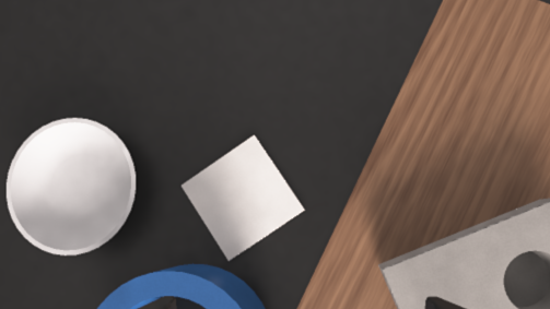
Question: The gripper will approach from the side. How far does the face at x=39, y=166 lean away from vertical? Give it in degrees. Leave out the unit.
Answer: 51

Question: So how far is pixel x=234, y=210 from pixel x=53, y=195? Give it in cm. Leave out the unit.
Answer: 12.6

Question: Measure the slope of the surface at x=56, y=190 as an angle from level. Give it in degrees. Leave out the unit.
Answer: 0

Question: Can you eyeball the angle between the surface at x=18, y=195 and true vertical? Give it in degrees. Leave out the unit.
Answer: 35

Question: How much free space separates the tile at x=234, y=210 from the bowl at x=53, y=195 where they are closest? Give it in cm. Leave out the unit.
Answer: 2.9

